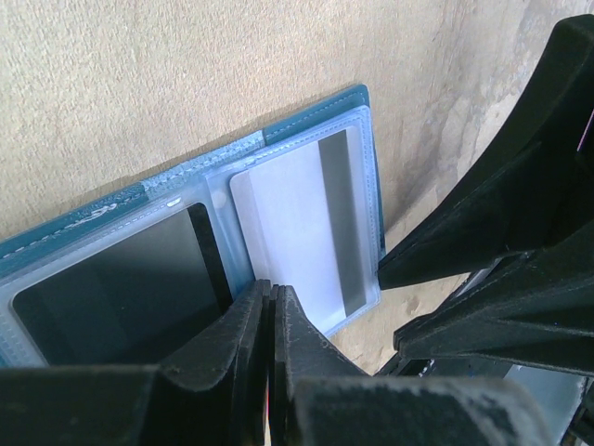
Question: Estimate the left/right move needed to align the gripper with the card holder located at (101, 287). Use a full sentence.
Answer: Measured left/right from the fingertips, the card holder located at (101, 287) sits 4.5 cm to the left.

